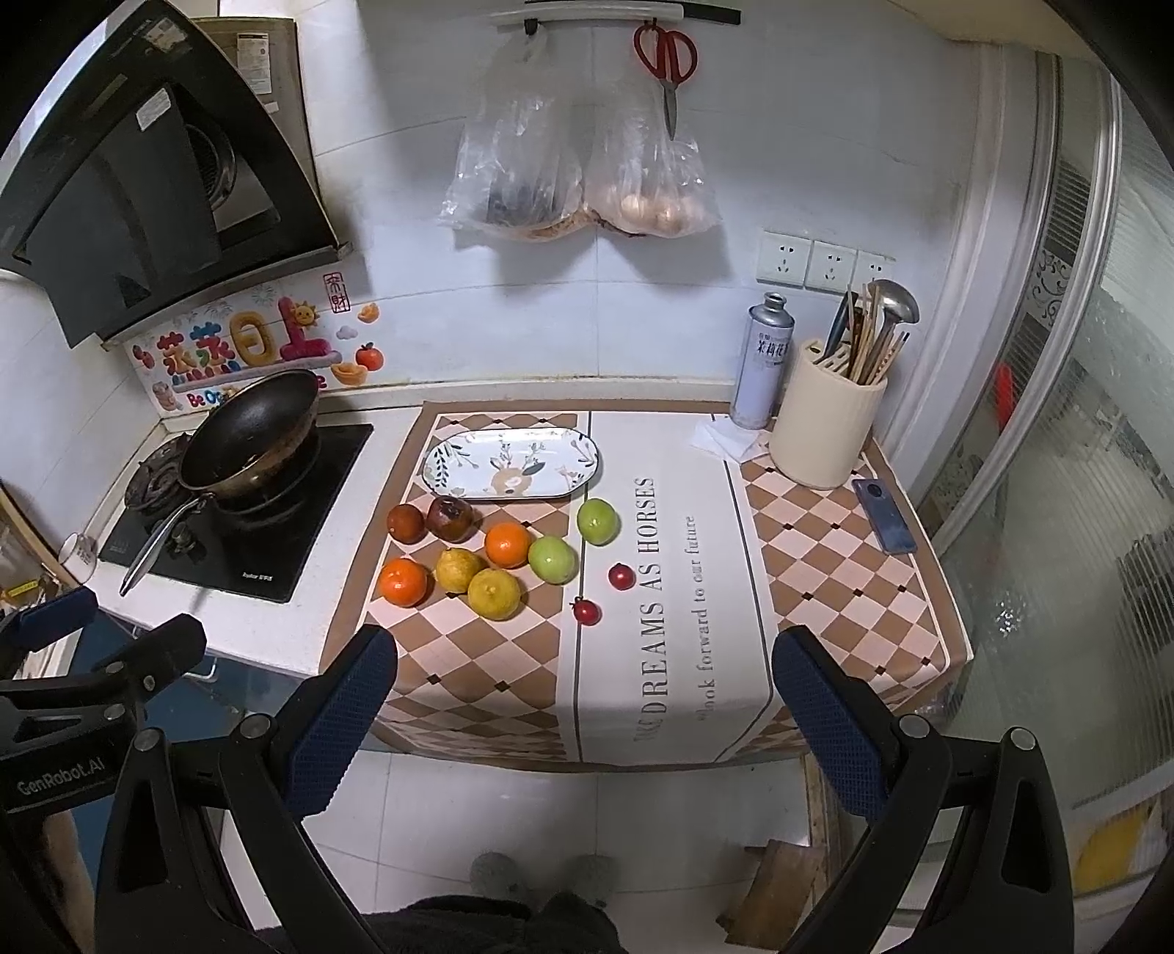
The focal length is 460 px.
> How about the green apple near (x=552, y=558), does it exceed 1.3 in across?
Yes.
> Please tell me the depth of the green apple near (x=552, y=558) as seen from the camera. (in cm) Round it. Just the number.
56
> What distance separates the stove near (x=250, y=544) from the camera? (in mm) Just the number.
615
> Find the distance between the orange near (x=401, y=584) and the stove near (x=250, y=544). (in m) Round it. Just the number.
0.35
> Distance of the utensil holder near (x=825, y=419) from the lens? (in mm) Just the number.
589
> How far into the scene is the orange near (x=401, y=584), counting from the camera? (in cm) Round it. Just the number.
53
